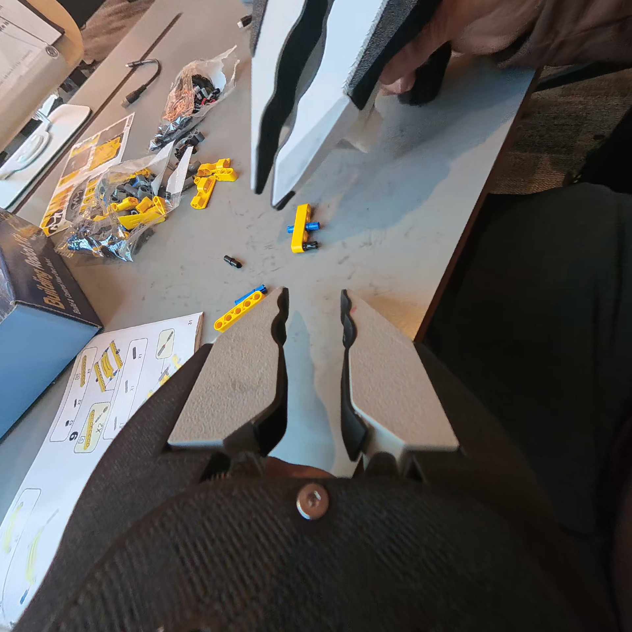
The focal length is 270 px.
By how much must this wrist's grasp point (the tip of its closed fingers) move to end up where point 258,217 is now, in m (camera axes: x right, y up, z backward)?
(-0.046, 0.065, -0.062)

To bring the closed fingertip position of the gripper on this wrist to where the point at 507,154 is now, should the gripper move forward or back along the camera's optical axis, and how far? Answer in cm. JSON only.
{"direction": "forward", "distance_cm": 75.2}

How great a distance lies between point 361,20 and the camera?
0.353 feet

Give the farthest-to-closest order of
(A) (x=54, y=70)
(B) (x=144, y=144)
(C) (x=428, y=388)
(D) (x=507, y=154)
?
(D) (x=507, y=154), (A) (x=54, y=70), (B) (x=144, y=144), (C) (x=428, y=388)

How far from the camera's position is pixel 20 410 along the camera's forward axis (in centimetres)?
21.4

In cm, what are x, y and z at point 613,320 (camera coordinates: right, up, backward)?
(20.2, -0.3, -18.0)

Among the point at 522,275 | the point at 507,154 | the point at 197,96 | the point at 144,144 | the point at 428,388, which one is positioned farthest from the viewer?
the point at 507,154

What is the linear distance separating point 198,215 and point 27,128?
0.59m

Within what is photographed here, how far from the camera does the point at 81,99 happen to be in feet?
1.61

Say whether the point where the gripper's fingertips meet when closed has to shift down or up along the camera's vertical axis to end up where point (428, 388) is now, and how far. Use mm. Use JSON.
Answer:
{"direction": "down", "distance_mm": 36}

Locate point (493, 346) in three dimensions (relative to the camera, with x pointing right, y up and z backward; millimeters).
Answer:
(142, -24, -211)

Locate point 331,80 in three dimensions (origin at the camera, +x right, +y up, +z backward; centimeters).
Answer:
(0.7, 10.5, -11.8)

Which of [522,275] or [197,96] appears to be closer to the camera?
[522,275]

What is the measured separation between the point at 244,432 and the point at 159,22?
77.7cm

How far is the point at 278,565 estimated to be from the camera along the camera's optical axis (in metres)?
0.04

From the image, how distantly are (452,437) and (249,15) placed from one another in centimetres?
51.6

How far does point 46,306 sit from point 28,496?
127mm

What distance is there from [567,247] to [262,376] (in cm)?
25.0

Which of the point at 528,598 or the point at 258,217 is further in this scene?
the point at 258,217

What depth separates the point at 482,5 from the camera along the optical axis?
0.12 m

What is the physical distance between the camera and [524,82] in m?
0.17

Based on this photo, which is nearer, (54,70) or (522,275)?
(522,275)

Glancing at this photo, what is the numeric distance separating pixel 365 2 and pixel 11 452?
0.36 m

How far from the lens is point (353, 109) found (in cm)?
12.3

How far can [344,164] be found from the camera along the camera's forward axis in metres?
0.20

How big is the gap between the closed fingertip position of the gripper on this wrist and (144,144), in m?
0.34

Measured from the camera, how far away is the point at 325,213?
0.19 m
